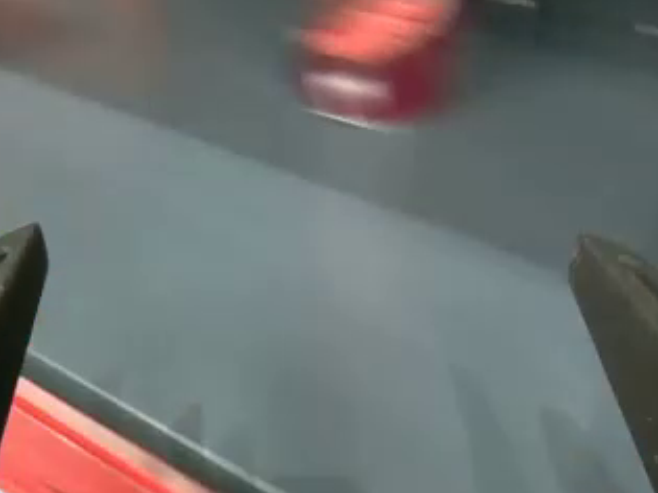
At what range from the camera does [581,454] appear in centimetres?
20.2

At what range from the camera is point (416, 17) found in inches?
11.16

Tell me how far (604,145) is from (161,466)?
23.1 centimetres

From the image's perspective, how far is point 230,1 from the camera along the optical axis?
1.304ft

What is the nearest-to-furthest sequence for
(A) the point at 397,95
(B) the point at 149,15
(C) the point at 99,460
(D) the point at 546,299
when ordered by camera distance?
(C) the point at 99,460
(D) the point at 546,299
(A) the point at 397,95
(B) the point at 149,15

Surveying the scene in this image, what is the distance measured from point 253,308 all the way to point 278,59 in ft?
0.535

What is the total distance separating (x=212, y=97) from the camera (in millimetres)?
323

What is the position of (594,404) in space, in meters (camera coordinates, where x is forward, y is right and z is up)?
(0.215, 0.081, -0.049)

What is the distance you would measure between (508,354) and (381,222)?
7.1 cm

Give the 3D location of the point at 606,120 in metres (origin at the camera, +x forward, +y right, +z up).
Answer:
(0.322, 0.125, 0.057)

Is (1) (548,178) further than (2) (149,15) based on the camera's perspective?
No

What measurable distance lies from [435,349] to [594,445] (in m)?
0.054

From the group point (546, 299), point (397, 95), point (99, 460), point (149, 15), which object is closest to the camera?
point (99, 460)

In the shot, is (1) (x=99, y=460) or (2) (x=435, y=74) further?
(2) (x=435, y=74)

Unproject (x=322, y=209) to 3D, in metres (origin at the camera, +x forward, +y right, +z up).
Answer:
(0.270, -0.003, 0.014)

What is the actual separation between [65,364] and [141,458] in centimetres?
4.4

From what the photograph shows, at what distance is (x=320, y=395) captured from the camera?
211 millimetres

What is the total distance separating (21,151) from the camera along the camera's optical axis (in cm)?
29.1

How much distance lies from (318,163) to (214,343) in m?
0.101

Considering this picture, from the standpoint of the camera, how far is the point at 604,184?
0.951ft

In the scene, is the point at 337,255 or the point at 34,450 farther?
the point at 337,255

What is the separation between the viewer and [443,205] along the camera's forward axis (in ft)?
0.904

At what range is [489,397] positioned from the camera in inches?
8.44
